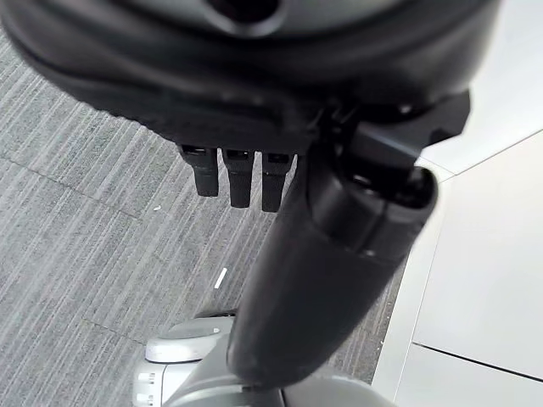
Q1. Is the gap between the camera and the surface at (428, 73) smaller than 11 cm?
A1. Yes.

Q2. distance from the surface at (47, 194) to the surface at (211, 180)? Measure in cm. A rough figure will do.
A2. 71

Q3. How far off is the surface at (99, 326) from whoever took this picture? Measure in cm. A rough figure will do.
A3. 57

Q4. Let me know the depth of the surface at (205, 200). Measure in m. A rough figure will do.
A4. 0.66

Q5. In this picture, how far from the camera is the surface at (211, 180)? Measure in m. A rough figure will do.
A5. 0.13

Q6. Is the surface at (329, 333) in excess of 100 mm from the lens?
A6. No.

